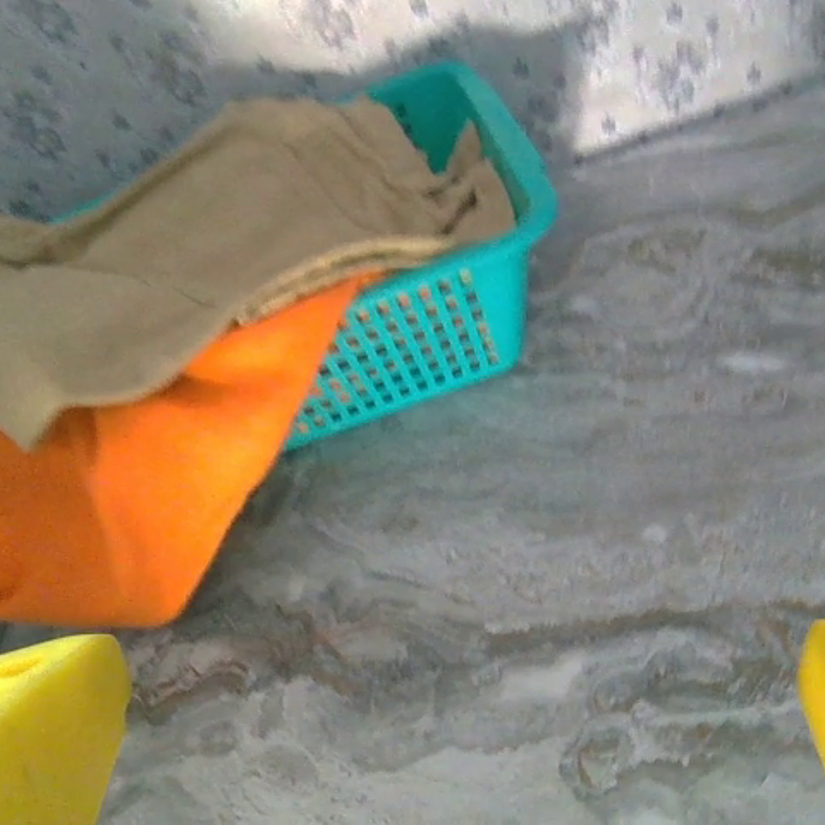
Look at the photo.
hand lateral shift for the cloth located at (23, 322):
Left 20.3 centimeters
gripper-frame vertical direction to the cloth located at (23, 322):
Down
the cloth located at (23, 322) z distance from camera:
31.3 centimeters
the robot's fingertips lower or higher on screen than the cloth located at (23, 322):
Lower
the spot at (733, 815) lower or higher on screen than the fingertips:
Lower
